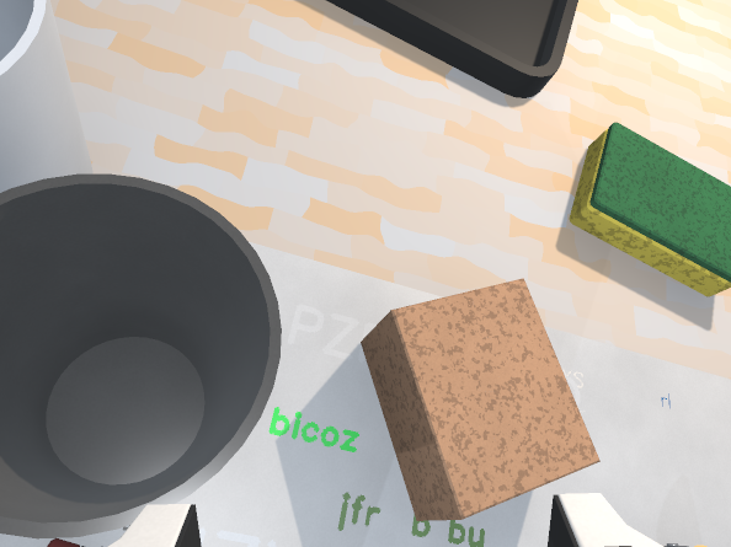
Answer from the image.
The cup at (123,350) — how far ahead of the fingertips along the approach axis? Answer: 11.6 cm
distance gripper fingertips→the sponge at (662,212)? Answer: 26.9 cm
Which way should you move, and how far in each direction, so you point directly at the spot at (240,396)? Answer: Left: 3.9 cm, up: 0.1 cm
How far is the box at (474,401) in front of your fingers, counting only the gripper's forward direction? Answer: 9.6 cm
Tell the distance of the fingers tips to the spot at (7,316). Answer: 13.0 cm
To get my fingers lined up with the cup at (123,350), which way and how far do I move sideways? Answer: Left: 10.0 cm
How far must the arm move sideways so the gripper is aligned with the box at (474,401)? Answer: Right: 3.8 cm
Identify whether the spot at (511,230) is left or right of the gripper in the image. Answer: Right
